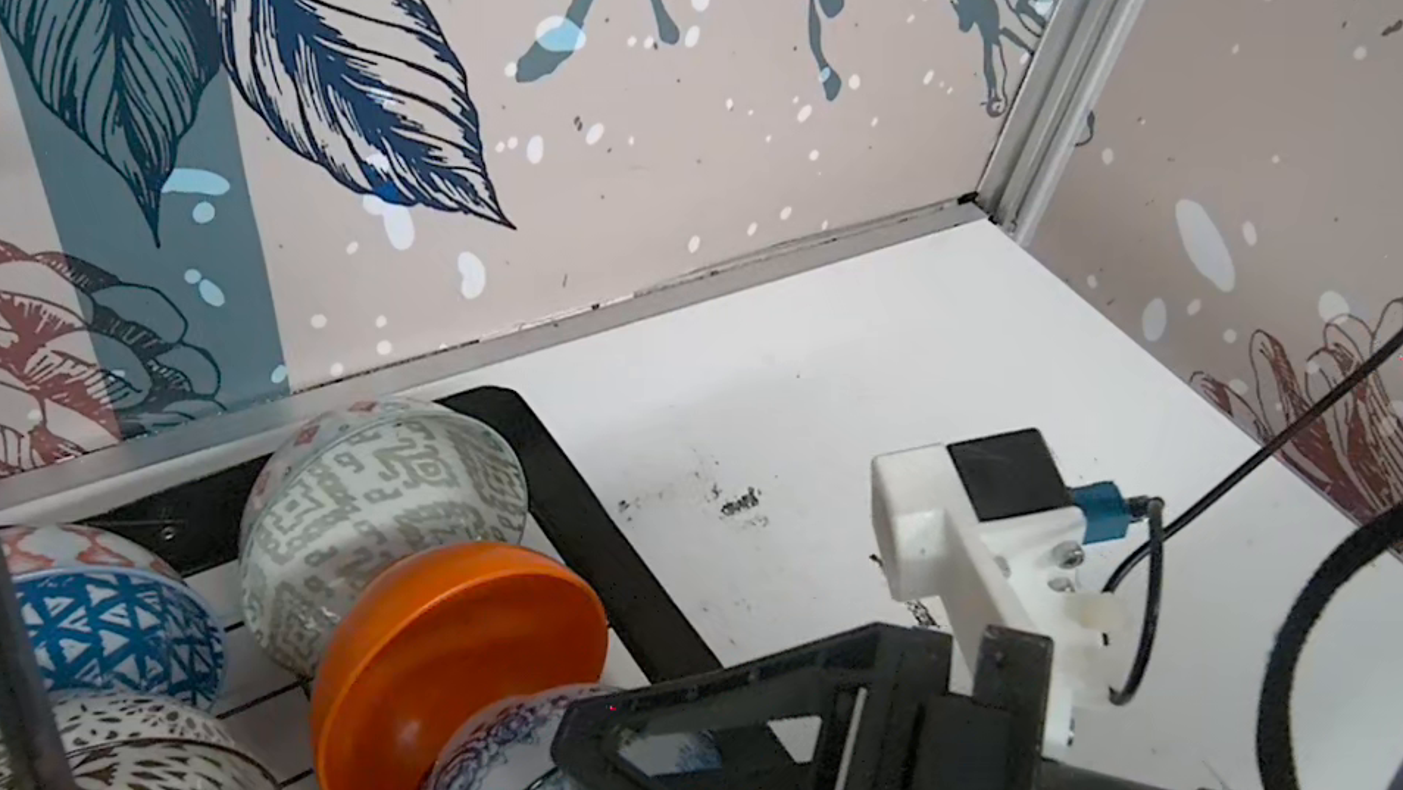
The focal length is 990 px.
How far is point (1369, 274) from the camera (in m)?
0.605
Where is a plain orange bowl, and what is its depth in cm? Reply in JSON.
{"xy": [475, 627], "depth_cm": 35.3}
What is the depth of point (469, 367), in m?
0.581
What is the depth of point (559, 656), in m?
0.379
